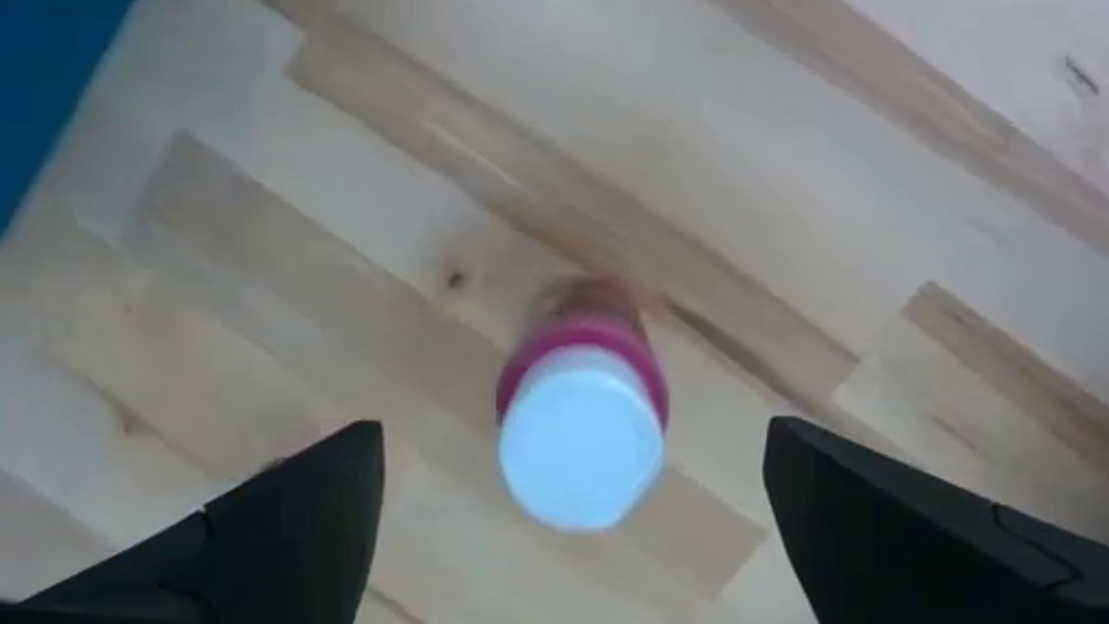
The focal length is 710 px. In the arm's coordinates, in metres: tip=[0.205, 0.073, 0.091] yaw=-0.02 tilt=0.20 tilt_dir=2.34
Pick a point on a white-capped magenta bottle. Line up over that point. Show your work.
White-capped magenta bottle: at (583, 404)
Spot straight below the gripper: (593, 449)
Error right in the image ~ -0.001 m
Error up in the image ~ 0.007 m
Image right, in the arm's axes = (cos(yaw), sin(yaw)) = (cos(-0.02), sin(-0.02)) = (1.000, -0.020)
Image up, in the arm's axes = (-sin(yaw), cos(yaw)) = (0.020, 1.000)
Move = error right * image right + error up * image up = -0.001 * (1.000, -0.020) + 0.007 * (0.020, 1.000) = (-0.001, 0.007) m
Target = tip + move = (0.205, 0.073) + (-0.001, 0.007) = (0.204, 0.080) m
Distance to move = sqrt((-0.001)**2 + 0.007**2) = 0.007 m
Lined up to begin with (within 0.02 m)? 0.007 < 0.02, so yes
